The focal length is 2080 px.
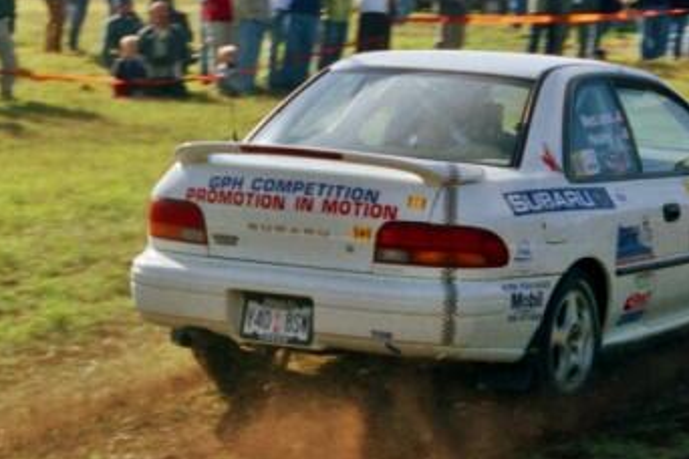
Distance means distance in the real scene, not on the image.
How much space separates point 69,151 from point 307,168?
431 inches

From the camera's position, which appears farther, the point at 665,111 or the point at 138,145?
the point at 138,145

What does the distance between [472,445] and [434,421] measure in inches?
16.5

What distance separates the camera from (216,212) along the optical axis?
359 inches

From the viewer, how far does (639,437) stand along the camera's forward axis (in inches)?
350

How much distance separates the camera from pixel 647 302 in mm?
9964

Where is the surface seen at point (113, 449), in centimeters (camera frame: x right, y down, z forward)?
(-99, 94, 888)

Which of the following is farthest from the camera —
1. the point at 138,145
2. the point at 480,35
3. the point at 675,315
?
the point at 480,35

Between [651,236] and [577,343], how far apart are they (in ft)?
2.59

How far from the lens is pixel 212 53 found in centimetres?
2643

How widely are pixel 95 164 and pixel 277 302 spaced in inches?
393

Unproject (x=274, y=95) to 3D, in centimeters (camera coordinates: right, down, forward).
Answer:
(-84, -162, 2519)

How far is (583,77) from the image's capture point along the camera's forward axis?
9.91 meters

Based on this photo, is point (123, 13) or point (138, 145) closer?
point (138, 145)

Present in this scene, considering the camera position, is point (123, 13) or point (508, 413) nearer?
point (508, 413)

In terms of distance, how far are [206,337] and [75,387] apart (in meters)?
1.00

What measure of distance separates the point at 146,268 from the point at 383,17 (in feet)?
55.8

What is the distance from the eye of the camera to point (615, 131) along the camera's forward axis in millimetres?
10013

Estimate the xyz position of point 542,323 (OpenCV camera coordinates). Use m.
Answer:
(0.86, 0.41, 9.05)

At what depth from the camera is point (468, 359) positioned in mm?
8767

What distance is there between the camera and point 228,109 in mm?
24174

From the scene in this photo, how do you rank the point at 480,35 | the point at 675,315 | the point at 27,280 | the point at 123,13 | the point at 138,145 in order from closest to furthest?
the point at 675,315, the point at 27,280, the point at 138,145, the point at 123,13, the point at 480,35

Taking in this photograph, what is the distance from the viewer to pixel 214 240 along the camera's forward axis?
360 inches
